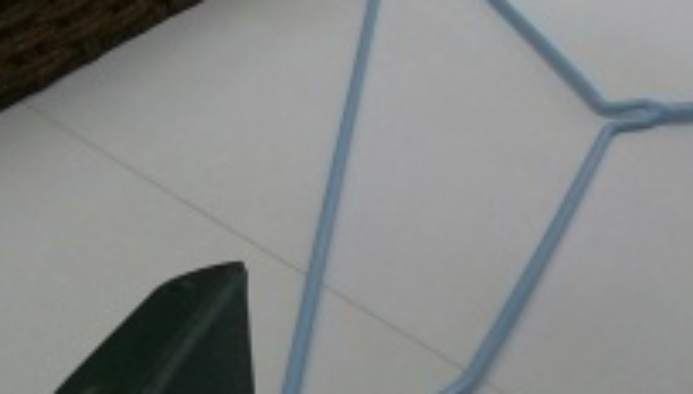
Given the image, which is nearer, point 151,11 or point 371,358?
point 371,358

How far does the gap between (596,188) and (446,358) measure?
3.43 inches

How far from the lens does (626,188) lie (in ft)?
0.809

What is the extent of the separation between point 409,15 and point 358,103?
74mm

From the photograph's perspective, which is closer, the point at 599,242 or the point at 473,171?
the point at 599,242

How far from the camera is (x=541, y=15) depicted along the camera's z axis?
0.342m

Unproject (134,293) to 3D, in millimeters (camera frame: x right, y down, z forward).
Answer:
(-68, 32, 247)

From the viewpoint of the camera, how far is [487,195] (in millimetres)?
255

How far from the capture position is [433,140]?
0.929 feet

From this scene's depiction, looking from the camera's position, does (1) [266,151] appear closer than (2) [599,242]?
No

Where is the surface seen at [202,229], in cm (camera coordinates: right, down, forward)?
(-4.9, 1.2, 26.6)

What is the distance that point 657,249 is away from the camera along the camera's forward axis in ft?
0.732

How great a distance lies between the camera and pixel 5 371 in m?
0.230

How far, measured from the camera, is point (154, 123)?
0.320 meters

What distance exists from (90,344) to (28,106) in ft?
0.494

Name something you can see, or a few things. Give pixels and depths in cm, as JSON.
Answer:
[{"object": "white board", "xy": [460, 225], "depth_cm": 24.6}]

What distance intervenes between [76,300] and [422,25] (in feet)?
0.642

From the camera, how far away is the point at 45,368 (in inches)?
9.00
